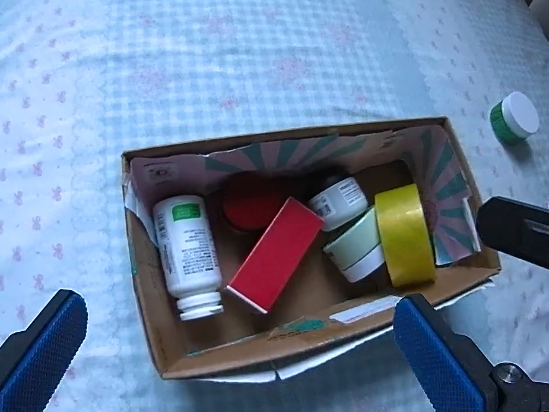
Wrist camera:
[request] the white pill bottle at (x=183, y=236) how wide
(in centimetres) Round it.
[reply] approx. 5 cm
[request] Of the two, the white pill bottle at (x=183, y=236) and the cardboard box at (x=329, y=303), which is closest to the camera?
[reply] the white pill bottle
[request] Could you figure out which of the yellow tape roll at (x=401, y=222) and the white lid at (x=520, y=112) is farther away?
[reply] the white lid
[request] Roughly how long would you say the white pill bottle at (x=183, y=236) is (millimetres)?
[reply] approx. 111 mm
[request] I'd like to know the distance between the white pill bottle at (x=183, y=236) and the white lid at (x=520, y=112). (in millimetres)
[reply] approx. 533 mm
